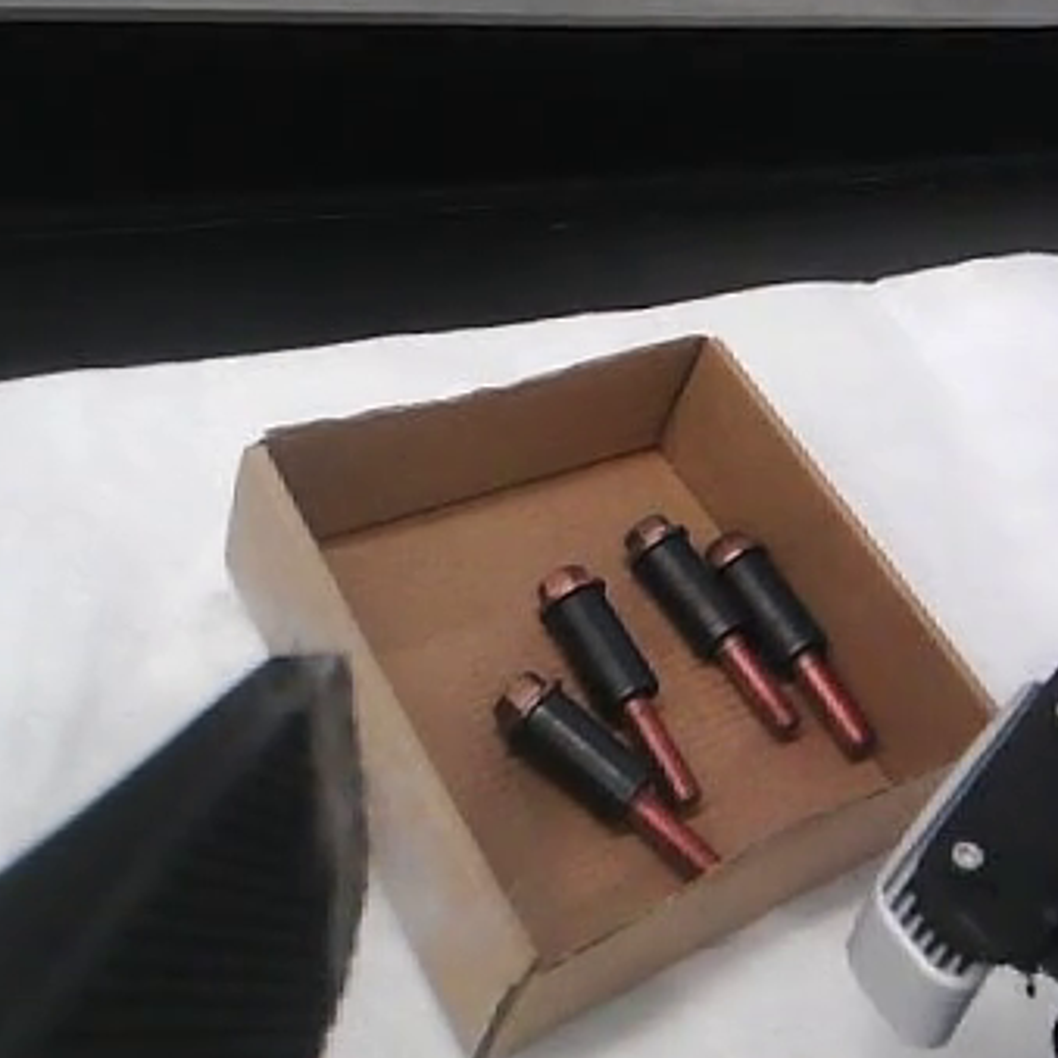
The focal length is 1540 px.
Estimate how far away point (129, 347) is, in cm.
46.7
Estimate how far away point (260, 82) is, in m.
0.52
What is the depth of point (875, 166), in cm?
68.6
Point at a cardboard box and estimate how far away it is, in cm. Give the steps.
Position in the image: (401, 532)
Edges: (468, 398), (751, 919)
Span in pixels = √((751 − 468)² + (919 − 398)²) = 593 px
Actual span ≈ 16.0 cm
Distance = focal length × actual span ÷ span in pixels = 1540 × 16.0 ÷ 593 = 41.6 cm
